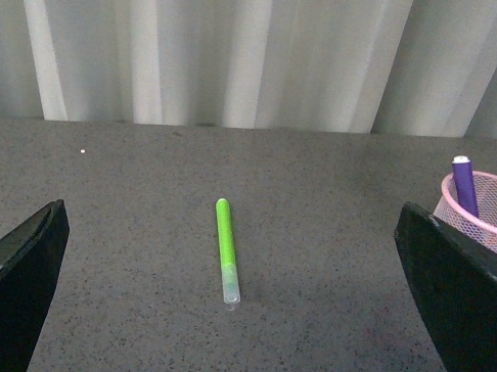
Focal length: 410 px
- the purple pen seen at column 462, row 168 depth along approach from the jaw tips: 24.9 cm.
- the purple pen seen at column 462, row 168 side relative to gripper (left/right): Right.
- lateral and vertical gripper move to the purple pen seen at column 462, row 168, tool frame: Right: 25.8 cm and down: 15.9 cm.
